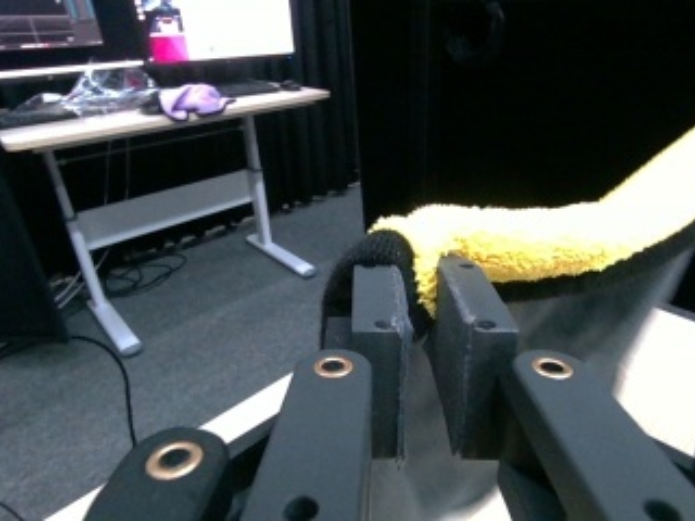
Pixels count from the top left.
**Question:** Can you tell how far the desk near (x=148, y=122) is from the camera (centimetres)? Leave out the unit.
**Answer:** 154.7

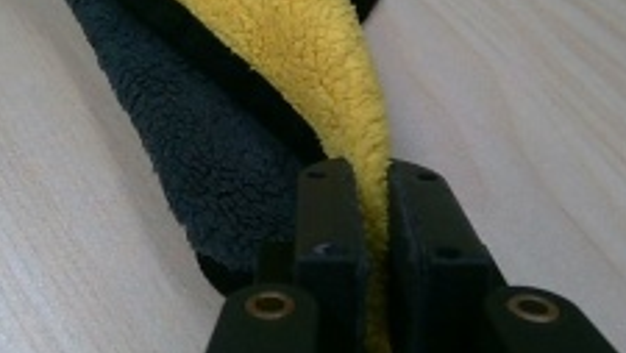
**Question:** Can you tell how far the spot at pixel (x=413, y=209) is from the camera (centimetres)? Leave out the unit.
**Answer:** 8.7

